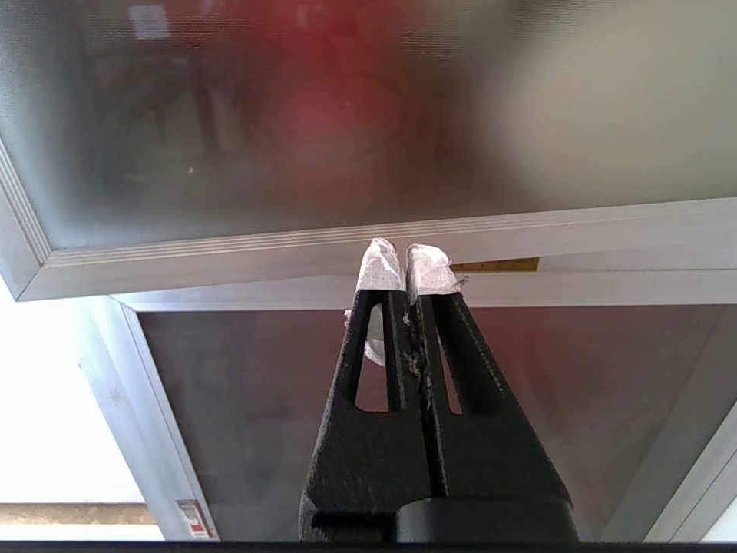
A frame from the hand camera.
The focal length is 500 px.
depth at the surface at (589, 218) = 35.3 centimeters.
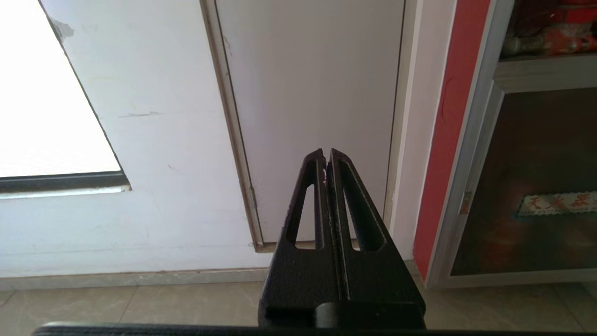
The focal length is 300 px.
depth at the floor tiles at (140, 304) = 137.2 centimeters.
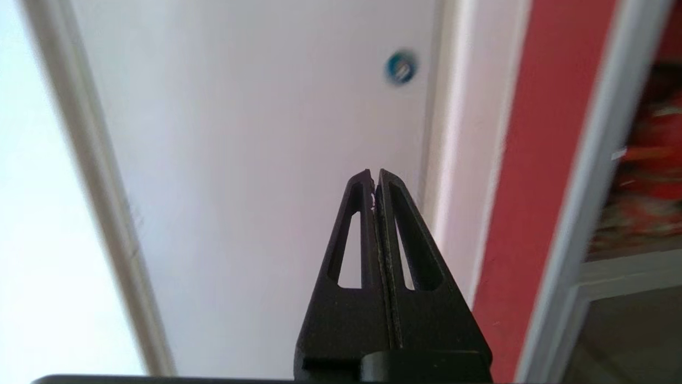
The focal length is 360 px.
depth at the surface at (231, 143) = 57.3 centimeters.
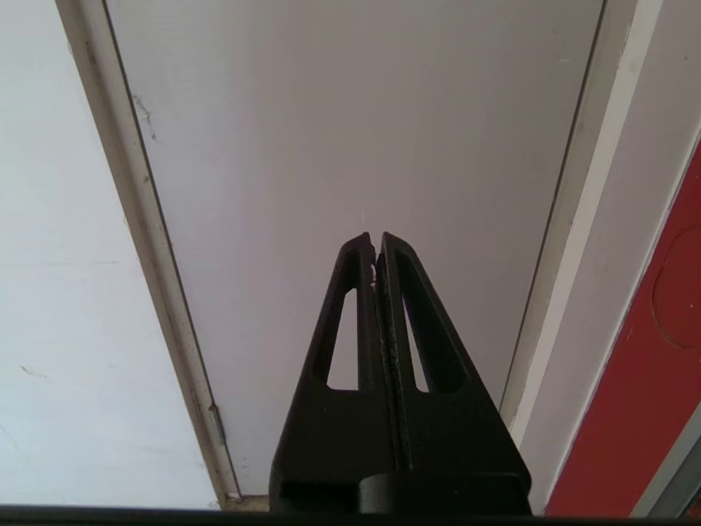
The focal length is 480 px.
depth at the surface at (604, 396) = 72.7 centimeters.
